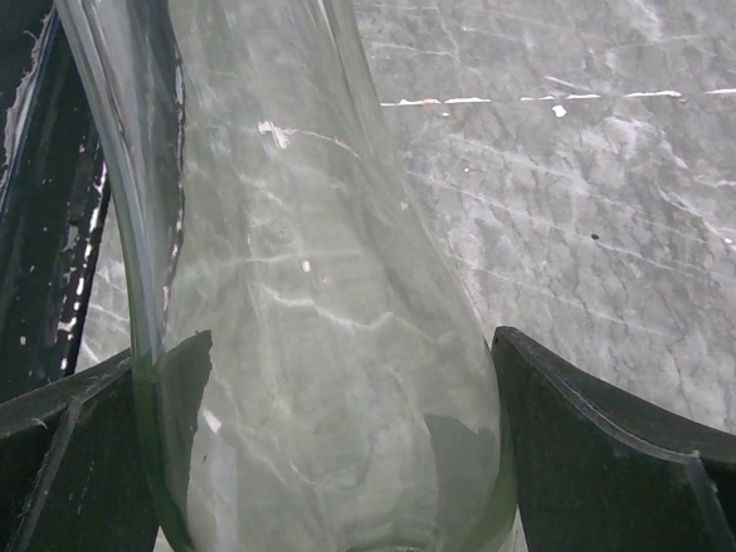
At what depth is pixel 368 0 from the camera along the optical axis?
0.334m

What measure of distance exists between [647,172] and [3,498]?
292mm

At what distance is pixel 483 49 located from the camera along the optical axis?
0.312 meters

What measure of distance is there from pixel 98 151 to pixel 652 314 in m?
0.318

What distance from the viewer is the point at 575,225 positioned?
27.4 cm

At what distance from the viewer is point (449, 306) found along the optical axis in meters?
0.264

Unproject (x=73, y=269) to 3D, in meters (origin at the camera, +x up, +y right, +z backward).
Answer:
(0.004, -0.166, -0.304)

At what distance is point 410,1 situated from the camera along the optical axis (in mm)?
329

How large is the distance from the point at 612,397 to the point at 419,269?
0.179 m

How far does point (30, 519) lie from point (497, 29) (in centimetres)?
32.1

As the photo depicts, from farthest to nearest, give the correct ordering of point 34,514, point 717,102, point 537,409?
point 717,102 → point 537,409 → point 34,514

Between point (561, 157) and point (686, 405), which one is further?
point (561, 157)

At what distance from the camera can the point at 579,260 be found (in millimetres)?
268

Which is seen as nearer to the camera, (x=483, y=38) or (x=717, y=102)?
(x=717, y=102)

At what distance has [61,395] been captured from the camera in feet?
0.310

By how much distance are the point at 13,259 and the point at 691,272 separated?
36.2 centimetres

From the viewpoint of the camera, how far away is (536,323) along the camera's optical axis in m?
0.262

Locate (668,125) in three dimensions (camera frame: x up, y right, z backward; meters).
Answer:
(0.079, 0.157, -0.283)

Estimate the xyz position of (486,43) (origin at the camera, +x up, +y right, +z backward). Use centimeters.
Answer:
(13.4, 6.8, -31.3)

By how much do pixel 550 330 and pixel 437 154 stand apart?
110 mm

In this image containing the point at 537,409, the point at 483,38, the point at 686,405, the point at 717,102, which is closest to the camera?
the point at 537,409

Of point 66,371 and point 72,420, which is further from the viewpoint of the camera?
point 66,371

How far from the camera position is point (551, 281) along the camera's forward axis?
267mm
